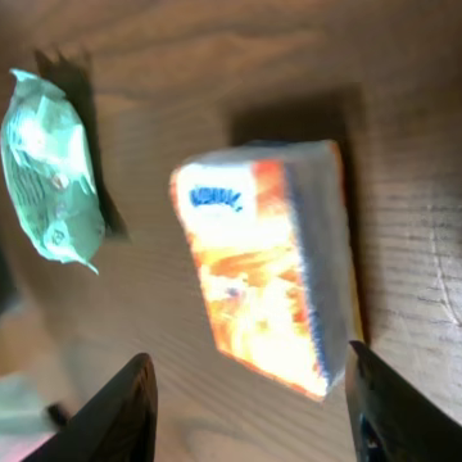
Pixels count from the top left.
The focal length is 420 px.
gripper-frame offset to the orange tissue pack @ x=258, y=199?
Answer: 0.5 cm to the right, 3.2 cm up, 3.3 cm forward
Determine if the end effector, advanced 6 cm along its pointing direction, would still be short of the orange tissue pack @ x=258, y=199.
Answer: no
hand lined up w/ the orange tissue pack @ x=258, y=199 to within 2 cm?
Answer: no
